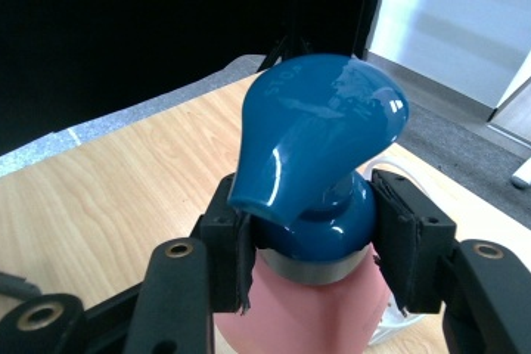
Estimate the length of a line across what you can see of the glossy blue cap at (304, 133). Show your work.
True size ≈ 2.8 cm
Edges: (259, 76), (341, 179)
Size in the image = sqrt((341 - 259)^2 + (179 - 76)^2) = 132 px
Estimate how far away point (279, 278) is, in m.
0.088
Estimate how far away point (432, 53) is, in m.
1.525
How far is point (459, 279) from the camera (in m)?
0.065
